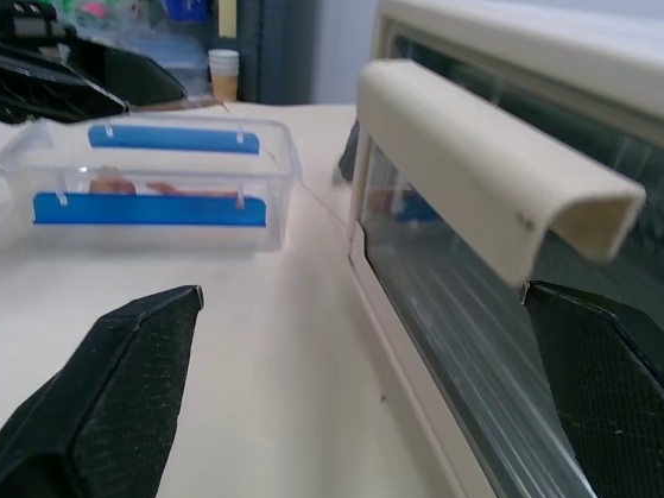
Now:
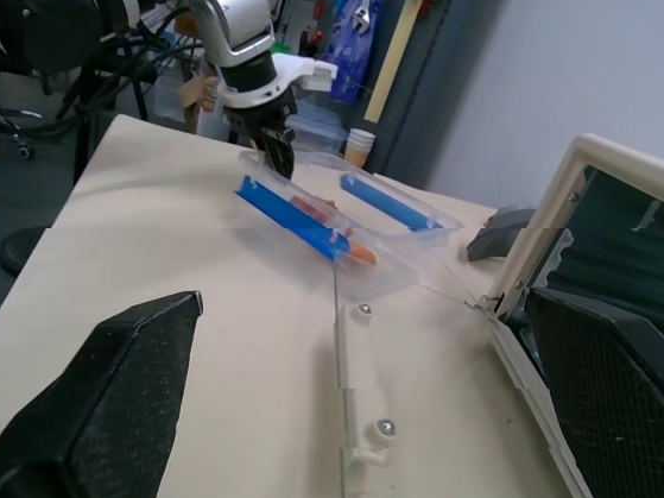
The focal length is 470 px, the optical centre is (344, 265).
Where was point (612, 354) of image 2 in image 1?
on the gripper
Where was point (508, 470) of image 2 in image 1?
[380, 464]
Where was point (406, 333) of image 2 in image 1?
[254, 306]
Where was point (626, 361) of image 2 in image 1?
on the gripper
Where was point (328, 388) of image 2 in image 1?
hidden
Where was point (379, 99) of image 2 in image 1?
[228, 7]
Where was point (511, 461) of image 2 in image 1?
[383, 450]
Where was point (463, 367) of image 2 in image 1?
[327, 331]
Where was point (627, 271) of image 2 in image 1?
hidden
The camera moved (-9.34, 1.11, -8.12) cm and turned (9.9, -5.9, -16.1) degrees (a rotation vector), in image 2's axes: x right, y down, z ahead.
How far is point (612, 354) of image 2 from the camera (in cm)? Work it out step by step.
In image 1: it moves with the camera, so can't triangulate
Depth ~ 7.2 cm
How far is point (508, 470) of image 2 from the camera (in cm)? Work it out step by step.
In image 1: (380, 464)
Lens distortion: small
Without the rotation = (380, 464) rotated by (-9.9, 5.9, 16.1) degrees = (359, 579)
Disparity in x = 359 - 508 = -149 px
Pixels from centre = 359 - 344 = 15 px
Depth = (focal length * move right - pixels from centre * move ahead) / disparity = (470 * (-9.34) - 15 * (-8.12)) / (-149) = (-4389.8 - (-121.8)) / (-149) = -4268 / (-149) = 28.6 cm
